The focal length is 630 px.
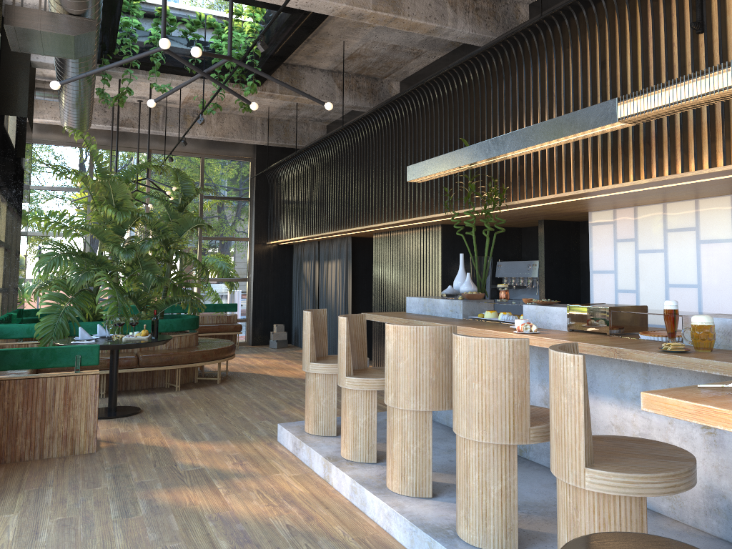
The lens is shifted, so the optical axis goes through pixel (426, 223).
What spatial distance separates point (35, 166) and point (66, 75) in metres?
5.43

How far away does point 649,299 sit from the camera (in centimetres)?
555

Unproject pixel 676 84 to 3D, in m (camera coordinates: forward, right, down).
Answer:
(3.39, 1.34, -0.74)

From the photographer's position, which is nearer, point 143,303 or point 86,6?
point 86,6

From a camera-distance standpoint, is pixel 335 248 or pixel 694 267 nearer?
pixel 694 267

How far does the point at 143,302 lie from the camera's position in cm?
842

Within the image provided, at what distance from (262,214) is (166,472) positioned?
8.68 meters

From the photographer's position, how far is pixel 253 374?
29.6 ft

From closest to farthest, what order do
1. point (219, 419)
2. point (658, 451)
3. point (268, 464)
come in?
point (658, 451)
point (268, 464)
point (219, 419)

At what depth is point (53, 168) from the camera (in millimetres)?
11340

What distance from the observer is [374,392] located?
4.30 meters

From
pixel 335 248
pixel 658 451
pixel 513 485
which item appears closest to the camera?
pixel 658 451

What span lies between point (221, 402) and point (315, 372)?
8.41 ft

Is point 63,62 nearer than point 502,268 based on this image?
Yes

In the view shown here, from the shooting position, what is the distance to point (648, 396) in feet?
6.37

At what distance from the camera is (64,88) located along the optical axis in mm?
7294

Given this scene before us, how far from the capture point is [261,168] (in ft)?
42.3

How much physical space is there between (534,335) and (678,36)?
2.15m

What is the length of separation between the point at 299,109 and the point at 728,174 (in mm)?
9024

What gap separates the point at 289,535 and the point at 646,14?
4002 mm

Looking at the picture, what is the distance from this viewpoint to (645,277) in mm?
5597

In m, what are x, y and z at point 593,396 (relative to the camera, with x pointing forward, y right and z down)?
(3.84, 1.01, 1.04)

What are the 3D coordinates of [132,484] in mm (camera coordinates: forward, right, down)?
(4282, -1981, 1758)
